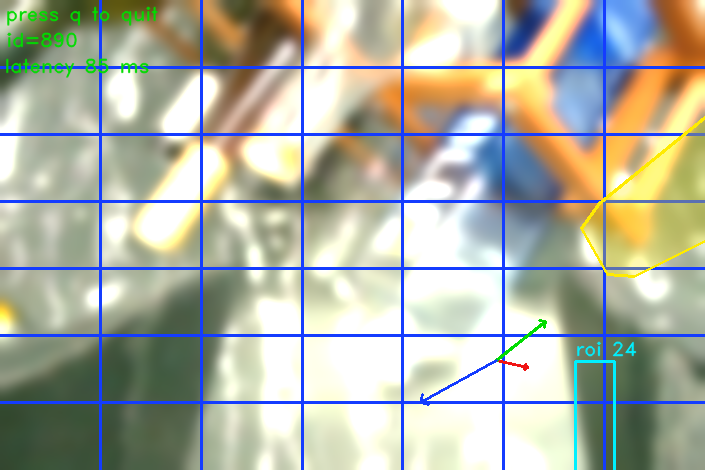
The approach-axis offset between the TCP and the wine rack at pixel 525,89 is 12.4 cm.
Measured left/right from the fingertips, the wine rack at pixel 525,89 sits 5.3 cm right.
